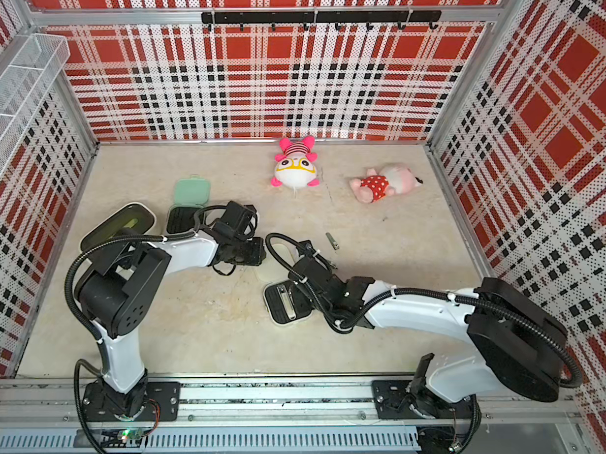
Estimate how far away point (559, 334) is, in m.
0.457
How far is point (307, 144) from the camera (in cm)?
114.0
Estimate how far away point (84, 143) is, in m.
1.222
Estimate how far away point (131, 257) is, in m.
0.553
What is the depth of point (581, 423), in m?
0.731
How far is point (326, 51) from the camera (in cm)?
102.4
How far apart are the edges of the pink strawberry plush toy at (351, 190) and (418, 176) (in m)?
0.203
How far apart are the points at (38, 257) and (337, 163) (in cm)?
92.6
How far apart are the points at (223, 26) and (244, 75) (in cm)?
16.9
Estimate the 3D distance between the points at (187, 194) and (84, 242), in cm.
31.5
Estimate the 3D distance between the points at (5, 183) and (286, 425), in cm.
81.8
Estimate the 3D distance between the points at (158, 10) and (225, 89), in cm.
30.6
